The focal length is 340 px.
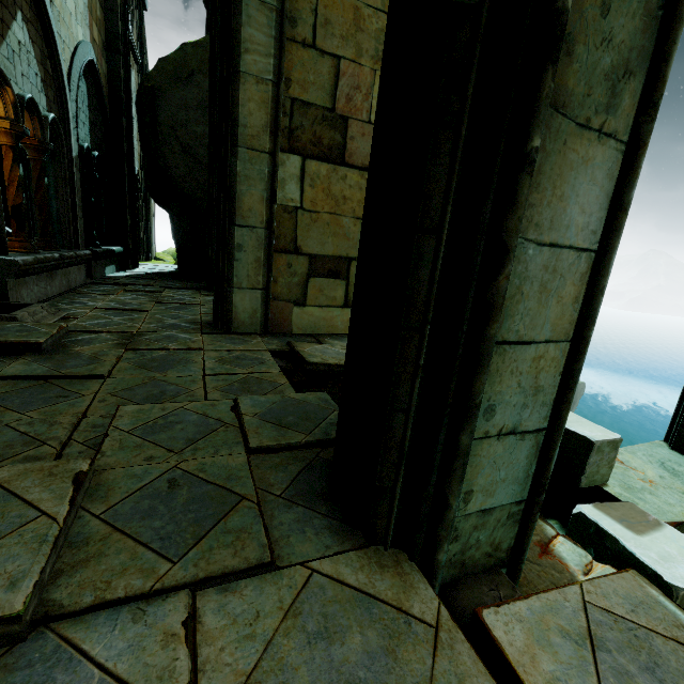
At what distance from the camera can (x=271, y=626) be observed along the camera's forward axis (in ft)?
3.83

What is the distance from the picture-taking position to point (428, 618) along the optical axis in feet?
4.11

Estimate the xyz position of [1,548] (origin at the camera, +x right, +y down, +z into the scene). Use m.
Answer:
(-1.17, 0.71, 1.17)

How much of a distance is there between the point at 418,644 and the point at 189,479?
125 centimetres

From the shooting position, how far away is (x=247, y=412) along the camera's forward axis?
2521 millimetres

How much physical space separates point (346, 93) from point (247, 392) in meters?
4.43

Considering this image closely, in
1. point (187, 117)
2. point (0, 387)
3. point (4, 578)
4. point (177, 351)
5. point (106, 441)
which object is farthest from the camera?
point (187, 117)

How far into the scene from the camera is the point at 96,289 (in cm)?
738

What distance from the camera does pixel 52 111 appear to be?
21.2ft

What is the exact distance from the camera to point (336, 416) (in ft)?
8.57

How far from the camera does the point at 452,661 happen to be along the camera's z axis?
1.13 meters

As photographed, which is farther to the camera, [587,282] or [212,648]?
[587,282]

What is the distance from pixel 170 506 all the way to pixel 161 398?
146cm

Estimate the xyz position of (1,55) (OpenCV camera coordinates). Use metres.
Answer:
(-4.74, -4.00, 4.77)

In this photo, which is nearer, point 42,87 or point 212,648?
point 212,648

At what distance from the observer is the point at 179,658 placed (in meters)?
1.03

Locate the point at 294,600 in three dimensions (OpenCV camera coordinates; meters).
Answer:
(-0.18, 0.95, 1.26)

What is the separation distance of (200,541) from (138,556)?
22 cm

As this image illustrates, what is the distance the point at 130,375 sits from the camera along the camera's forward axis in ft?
10.6

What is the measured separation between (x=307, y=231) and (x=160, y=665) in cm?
489

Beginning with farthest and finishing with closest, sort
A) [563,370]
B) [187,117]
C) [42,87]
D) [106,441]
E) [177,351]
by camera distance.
[187,117] > [42,87] > [177,351] > [106,441] > [563,370]

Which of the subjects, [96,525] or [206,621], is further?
[96,525]

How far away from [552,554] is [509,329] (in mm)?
1659
